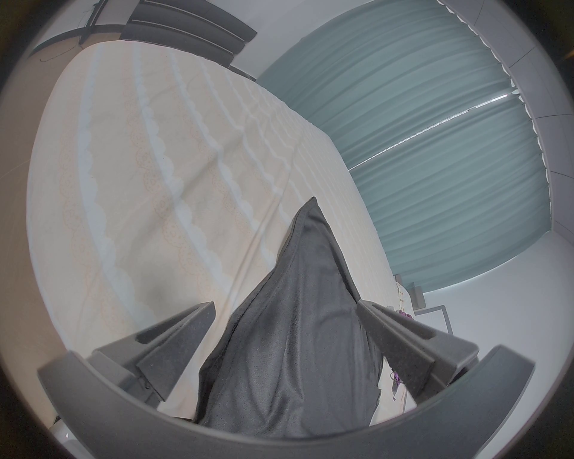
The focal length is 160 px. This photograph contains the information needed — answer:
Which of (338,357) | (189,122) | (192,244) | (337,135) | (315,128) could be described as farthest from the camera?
(337,135)

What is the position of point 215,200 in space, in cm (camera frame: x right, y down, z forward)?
(-7.9, -3.2, 16.2)

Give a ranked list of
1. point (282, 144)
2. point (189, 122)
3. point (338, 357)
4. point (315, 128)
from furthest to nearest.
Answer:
point (315, 128) → point (282, 144) → point (338, 357) → point (189, 122)

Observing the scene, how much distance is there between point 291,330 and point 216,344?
3.63 inches

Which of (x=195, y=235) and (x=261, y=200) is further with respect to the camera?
(x=261, y=200)

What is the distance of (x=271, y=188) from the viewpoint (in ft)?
0.807

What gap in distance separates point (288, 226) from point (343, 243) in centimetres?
23.5

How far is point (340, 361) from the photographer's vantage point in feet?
0.730

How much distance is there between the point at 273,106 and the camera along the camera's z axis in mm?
427

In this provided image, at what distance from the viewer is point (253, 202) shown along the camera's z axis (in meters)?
0.206

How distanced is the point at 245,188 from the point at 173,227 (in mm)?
110

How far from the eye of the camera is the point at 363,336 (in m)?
0.317

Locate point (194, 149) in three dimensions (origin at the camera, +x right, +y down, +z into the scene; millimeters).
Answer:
(-112, -97, 158)

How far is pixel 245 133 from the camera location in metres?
0.250

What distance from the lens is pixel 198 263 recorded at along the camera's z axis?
127 millimetres

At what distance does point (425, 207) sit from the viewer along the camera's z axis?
1169mm

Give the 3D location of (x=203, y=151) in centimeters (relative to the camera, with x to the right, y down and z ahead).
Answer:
(-10.4, -9.8, 16.8)

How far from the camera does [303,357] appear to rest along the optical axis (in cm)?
16.5

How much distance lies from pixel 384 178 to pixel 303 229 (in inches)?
56.76

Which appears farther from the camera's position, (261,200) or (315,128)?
(315,128)

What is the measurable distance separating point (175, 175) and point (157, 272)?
9.7 cm

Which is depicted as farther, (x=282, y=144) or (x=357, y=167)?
(x=357, y=167)
